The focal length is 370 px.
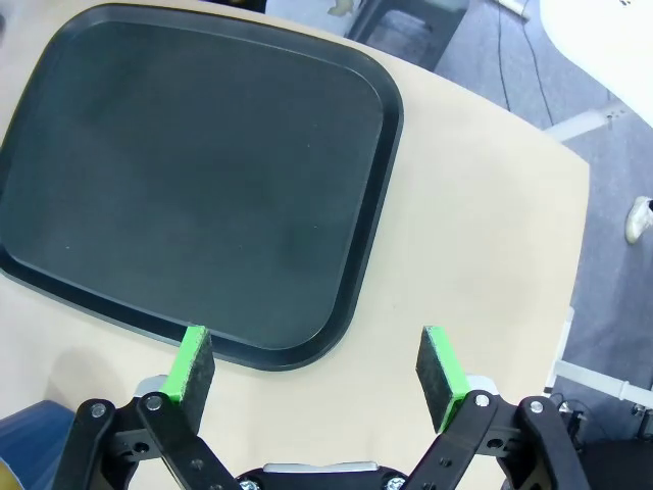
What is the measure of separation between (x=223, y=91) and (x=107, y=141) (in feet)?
0.35

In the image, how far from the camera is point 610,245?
135.1 cm

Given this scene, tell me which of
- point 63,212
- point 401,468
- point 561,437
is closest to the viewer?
point 561,437

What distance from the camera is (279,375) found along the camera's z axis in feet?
0.92

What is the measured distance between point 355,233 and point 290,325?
0.09 metres

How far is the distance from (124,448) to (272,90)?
27.1 centimetres

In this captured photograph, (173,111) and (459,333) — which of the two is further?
(459,333)

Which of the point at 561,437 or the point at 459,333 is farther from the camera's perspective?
the point at 459,333

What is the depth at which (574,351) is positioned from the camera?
1311mm

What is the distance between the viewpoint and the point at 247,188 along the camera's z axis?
0.27 m

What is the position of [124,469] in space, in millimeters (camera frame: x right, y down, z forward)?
(-59, 62, 82)

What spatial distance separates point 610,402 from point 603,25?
182.9 cm

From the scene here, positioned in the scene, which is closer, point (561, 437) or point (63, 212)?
point (561, 437)

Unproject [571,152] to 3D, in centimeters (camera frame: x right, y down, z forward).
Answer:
(26.5, -11.0, 32.8)

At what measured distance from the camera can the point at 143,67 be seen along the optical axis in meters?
0.26

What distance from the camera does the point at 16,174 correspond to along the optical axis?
0.24 m

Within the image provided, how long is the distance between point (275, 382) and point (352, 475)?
8.43 inches

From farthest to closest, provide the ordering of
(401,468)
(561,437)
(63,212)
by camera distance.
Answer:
(401,468), (63,212), (561,437)

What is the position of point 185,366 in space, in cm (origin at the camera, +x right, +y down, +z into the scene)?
(-4.5, 3.6, 10.7)

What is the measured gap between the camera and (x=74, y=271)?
252 mm

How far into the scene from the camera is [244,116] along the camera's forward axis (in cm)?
27.5

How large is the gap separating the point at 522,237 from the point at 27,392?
492 millimetres

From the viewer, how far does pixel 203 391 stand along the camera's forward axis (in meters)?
0.12
